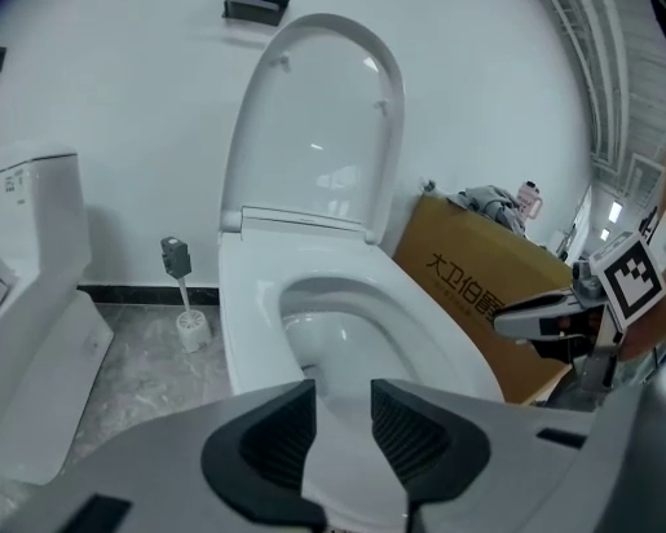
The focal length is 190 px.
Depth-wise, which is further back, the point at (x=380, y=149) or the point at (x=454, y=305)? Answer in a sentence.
That would be the point at (x=454, y=305).
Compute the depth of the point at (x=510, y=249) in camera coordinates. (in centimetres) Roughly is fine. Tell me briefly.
Roughly 45 centimeters.
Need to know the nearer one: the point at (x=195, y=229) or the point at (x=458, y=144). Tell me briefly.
The point at (x=195, y=229), by the look of it.
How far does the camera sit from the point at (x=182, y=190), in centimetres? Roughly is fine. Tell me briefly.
Depth: 52 centimeters.
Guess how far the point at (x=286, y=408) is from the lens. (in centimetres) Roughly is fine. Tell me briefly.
Depth: 7 centimeters.
